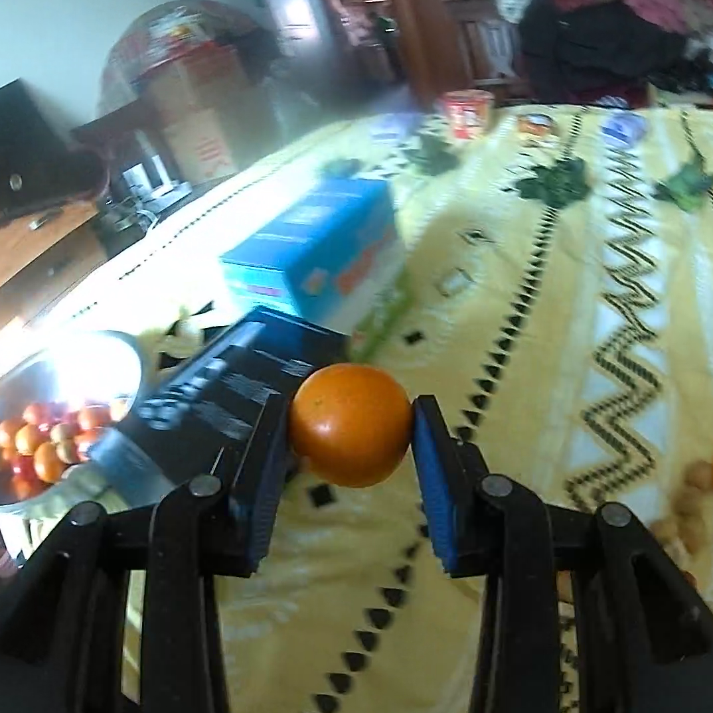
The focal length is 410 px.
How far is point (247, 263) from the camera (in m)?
0.321
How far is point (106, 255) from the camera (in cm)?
133.4
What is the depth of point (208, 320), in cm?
54.4
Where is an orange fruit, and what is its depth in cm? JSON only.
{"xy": [349, 415], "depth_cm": 10.6}
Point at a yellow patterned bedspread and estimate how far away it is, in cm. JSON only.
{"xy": [618, 336], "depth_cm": 32.8}
